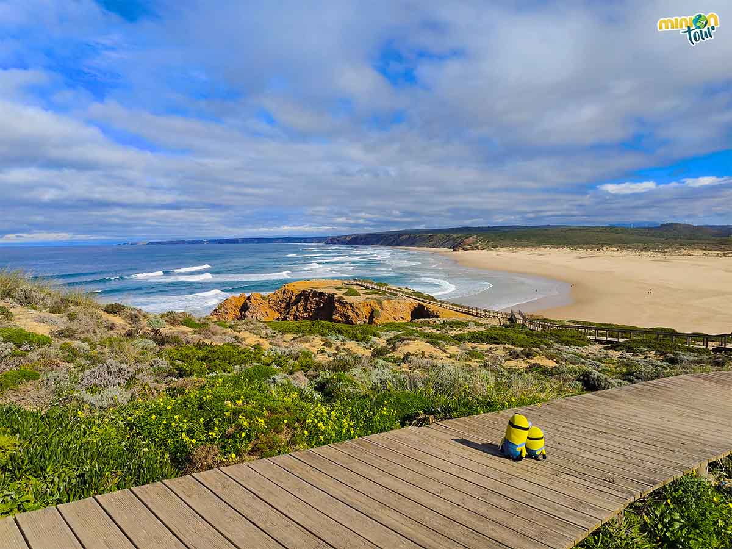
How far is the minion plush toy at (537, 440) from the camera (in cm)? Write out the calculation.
Opposite edges: (533, 425), (536, 459)
Actual size ≈ 34.9 cm
Size in pixels = √((536 - 533)² + (459 - 425)²) = 34 px
Focal length ≈ 400 px
Depth = focal length · actual size / size in pixels = 400 · 34.9 / 34 = 410.6 cm
